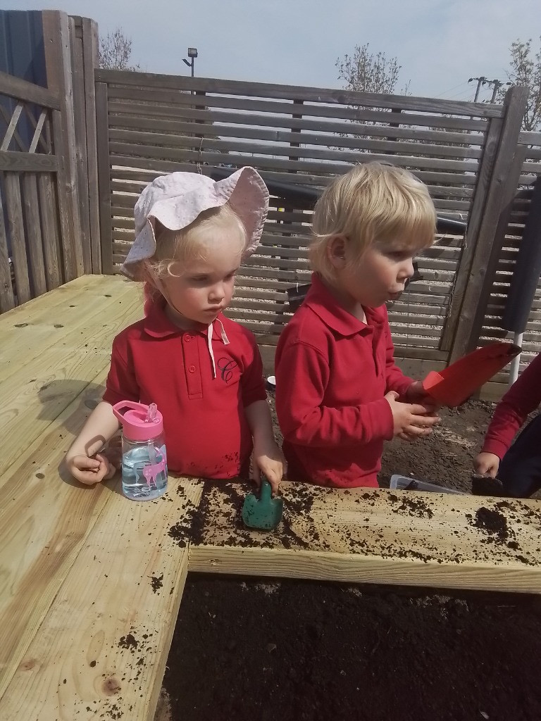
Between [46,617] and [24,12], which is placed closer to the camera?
[46,617]

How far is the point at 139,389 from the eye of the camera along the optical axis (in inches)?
59.7

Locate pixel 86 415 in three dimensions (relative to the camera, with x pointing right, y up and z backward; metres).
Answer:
(-0.77, -0.23, -1.98)

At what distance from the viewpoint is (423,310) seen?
4988 millimetres

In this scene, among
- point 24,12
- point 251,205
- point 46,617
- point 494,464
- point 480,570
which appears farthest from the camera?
point 24,12

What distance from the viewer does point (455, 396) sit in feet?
5.03

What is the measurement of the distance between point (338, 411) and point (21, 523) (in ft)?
3.06

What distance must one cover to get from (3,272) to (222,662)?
3.00 m

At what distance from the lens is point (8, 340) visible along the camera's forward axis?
279 cm

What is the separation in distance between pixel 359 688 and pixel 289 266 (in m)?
3.97

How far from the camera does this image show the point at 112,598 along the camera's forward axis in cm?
104

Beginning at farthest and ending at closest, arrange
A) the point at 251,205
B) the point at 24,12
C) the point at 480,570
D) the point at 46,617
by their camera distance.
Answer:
the point at 24,12 → the point at 251,205 → the point at 480,570 → the point at 46,617

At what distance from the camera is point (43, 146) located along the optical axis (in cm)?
407

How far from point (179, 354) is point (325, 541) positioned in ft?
2.24

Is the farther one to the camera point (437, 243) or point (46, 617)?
point (437, 243)

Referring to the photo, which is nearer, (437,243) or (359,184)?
(359,184)

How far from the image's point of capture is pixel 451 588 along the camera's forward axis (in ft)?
4.14

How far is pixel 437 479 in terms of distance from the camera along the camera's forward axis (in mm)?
3578

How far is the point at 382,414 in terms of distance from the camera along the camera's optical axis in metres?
1.45

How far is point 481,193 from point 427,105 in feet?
3.11

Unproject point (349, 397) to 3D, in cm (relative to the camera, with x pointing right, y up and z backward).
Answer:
(26, -12, -155)

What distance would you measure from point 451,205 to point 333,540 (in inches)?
162

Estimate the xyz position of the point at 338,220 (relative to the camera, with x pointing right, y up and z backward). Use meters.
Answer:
(0.21, 0.43, -1.45)
